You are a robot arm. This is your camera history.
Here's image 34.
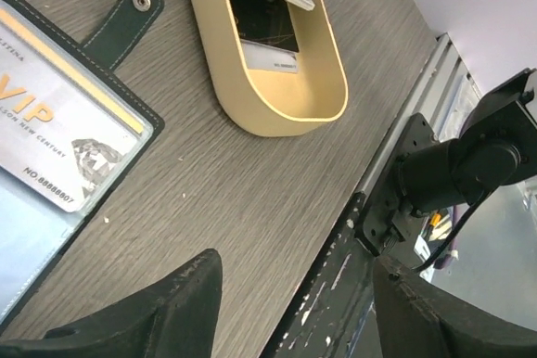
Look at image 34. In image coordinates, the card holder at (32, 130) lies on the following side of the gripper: left.
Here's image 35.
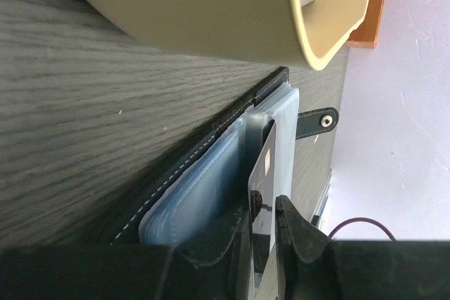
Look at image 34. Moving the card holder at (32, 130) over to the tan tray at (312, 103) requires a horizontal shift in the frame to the right.
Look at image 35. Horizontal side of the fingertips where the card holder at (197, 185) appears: left
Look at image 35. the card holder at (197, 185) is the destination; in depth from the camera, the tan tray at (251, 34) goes farther
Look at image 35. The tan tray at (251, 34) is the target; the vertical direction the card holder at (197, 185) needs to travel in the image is up.
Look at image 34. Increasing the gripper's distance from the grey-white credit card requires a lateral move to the right.
